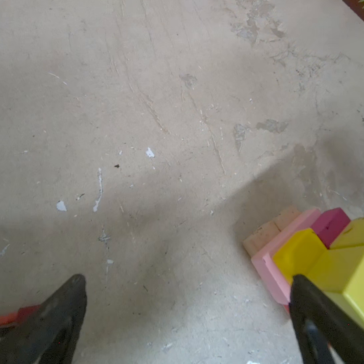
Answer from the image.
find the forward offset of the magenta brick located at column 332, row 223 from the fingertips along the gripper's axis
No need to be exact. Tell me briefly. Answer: Roughly 49 millimeters ahead of the tips.
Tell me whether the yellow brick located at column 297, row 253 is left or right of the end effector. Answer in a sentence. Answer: I'm going with right.
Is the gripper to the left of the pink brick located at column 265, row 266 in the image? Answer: Yes
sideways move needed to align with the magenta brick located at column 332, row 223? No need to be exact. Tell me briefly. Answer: Should be 94 millimeters right.
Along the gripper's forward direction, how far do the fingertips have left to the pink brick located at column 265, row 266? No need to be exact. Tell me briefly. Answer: Roughly 36 millimeters ahead of the tips.
